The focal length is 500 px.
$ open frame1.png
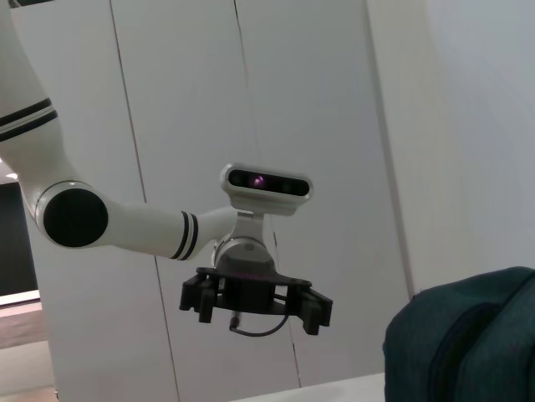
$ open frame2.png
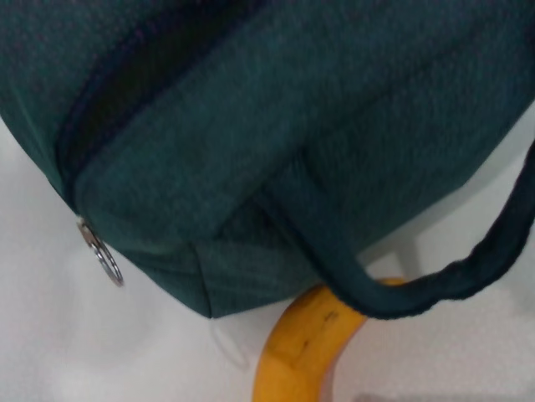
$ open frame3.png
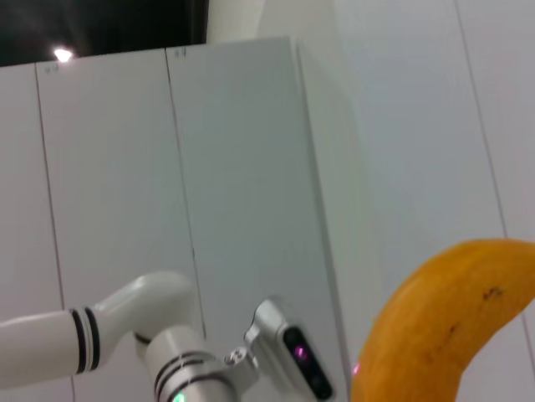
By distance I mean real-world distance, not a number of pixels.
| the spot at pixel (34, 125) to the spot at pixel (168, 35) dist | 2.68 m |
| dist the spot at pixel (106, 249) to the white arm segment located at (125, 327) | 1.00 m |
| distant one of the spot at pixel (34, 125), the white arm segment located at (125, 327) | the spot at pixel (34, 125) |
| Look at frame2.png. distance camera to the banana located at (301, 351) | 0.26 m |
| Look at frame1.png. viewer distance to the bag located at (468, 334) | 0.30 m |
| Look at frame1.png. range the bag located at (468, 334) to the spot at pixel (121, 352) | 1.45 m |
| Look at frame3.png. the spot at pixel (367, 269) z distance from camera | 1.05 m |
